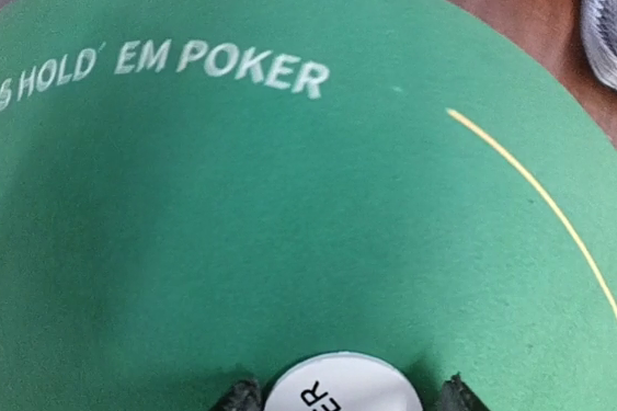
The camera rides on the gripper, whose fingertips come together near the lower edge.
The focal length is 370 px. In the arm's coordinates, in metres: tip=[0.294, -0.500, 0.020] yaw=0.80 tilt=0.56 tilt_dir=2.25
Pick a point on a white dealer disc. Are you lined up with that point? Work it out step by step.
White dealer disc: pixel (342, 407)
Spot straight below the gripper: (350, 398)
Error right in the picture ≈ -0.002 m
Error up in the picture ≈ -0.002 m
Picture right, in the arm's axes = (cos(yaw), sin(yaw)) = (cos(0.80), sin(0.80)) = (0.697, 0.717)
Picture up, in the arm's axes = (-sin(yaw), cos(yaw)) = (-0.717, 0.697)
Move = error right * picture right + error up * picture up = -0.002 * (0.697, 0.717) + (-0.002) * (-0.717, 0.697) = (0.000, -0.003) m
New position = tip + move = (0.294, -0.500) + (0.000, -0.003) = (0.294, -0.503) m
Distance to move = sqrt(0.000^2 + (-0.003)^2) = 0.003 m
Lined up (within 0.02 m)? 0.003 < 0.02, so yes
